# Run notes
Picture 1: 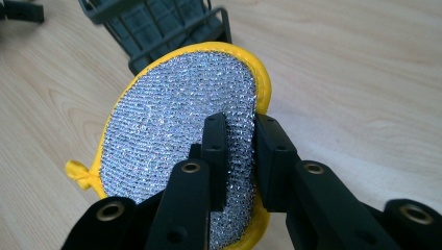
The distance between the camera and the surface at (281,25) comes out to 24.2 cm.
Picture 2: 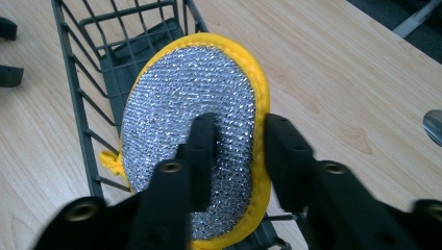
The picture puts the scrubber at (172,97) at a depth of 12.7 cm.
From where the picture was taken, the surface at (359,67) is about 27.9 cm away.
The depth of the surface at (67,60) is 13.4 cm.
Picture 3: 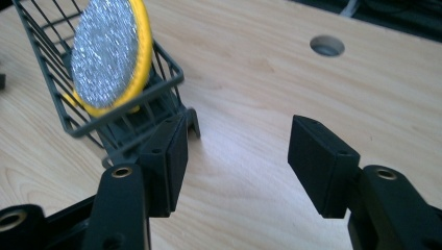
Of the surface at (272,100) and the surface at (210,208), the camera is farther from the surface at (272,100).
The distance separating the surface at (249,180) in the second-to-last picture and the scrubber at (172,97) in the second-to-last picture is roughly 6.4 cm.
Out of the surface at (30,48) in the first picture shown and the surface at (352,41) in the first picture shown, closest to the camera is the surface at (352,41) in the first picture shown.
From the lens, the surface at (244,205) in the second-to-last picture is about 10.5 cm away.
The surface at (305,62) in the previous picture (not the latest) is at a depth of 27.6 cm.
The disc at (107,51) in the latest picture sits 19.3 cm from the camera.
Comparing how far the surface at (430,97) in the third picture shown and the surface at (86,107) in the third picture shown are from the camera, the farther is the surface at (430,97) in the third picture shown.
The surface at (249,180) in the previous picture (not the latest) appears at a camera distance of 9.3 cm.
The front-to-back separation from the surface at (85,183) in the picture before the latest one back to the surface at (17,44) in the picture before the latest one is 5.4 cm.
